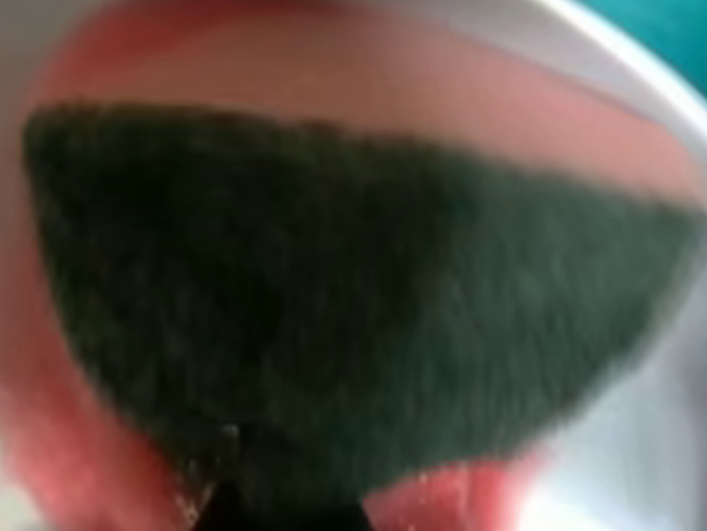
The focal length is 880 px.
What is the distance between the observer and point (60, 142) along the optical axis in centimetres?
9.2

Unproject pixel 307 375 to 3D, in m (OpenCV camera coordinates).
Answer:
(-0.005, 0.012, 0.099)

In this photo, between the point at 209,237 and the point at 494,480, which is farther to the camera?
the point at 494,480

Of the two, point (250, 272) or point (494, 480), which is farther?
point (494, 480)

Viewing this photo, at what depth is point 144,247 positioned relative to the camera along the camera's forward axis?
0.095m

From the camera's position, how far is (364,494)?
9.9 centimetres

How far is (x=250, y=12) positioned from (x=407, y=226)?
0.095 ft

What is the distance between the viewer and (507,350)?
107 mm

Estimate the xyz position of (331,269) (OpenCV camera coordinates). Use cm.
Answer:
(-0.3, 0.0, 9.8)

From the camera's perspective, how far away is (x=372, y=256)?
99mm

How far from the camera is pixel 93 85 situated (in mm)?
91

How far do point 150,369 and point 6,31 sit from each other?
40 mm

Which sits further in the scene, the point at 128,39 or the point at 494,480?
the point at 494,480

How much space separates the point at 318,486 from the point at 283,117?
0.039m

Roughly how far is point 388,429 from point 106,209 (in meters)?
0.040

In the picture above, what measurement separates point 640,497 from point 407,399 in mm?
42

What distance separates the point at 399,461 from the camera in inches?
4.05

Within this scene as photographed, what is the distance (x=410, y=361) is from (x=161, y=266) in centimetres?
3.0

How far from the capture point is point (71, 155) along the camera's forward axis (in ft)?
0.301

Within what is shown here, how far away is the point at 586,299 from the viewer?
10.8cm

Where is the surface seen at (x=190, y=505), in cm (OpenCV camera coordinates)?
(-1.9, 2.7, 10.1)
